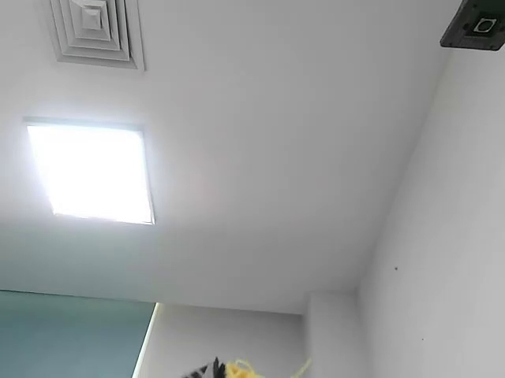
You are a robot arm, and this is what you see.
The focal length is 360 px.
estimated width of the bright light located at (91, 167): 34.3cm.
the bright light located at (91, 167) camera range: 110.6cm.
